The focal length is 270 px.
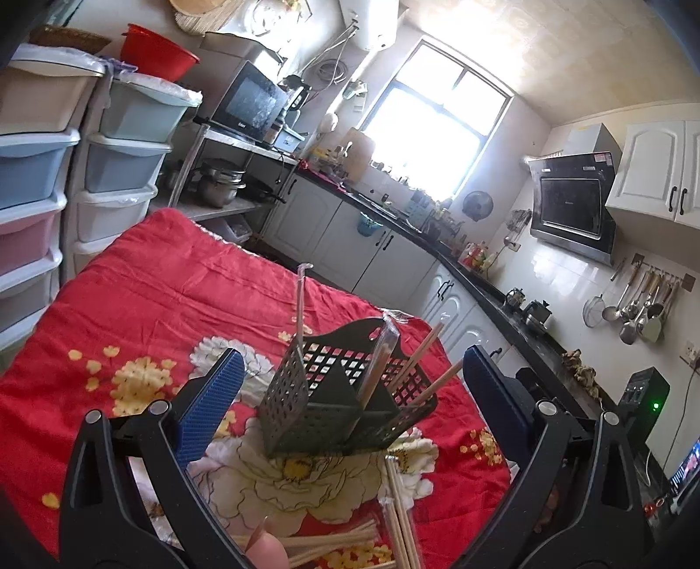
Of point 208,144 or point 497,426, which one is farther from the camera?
point 208,144

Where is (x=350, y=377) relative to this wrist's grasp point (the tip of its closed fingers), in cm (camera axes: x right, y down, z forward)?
(0.2, 8.3, 17.9)

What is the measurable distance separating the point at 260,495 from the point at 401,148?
2634mm

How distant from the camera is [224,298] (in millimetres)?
406

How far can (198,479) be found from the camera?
15.8 cm

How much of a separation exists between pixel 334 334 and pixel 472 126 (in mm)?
2782

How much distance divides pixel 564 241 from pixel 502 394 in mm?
1790

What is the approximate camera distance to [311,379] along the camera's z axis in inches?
11.27

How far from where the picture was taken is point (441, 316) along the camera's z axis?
1.45 meters

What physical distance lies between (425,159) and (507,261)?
3.925ft

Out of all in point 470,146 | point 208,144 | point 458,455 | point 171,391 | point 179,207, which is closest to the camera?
point 171,391

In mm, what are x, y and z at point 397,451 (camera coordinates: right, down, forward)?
(66, 233, 309)

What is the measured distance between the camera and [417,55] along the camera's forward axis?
2.01 m

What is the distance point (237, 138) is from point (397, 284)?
1.51 m

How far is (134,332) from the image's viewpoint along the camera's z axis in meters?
0.24

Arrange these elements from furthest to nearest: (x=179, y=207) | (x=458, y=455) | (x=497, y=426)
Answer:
(x=179, y=207)
(x=458, y=455)
(x=497, y=426)

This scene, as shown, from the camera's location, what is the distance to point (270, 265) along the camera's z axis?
0.61 metres

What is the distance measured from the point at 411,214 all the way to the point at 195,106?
2.04 metres

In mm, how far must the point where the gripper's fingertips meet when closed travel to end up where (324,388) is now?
168

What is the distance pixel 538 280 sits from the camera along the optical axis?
149.2 cm

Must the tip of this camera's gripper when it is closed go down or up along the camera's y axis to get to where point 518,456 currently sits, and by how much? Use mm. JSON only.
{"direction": "down", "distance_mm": 21}

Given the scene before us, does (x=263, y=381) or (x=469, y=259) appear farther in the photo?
(x=469, y=259)

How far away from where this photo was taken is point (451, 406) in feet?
1.56

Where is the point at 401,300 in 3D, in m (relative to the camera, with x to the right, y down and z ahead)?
(0.408, 0.163, 2.072)

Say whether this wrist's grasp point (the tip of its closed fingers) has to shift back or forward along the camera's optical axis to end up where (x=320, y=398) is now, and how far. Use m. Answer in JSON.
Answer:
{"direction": "forward", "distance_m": 0.144}

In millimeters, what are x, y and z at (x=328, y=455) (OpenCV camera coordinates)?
(-23, 196, 253)

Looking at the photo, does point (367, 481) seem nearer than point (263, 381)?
Yes
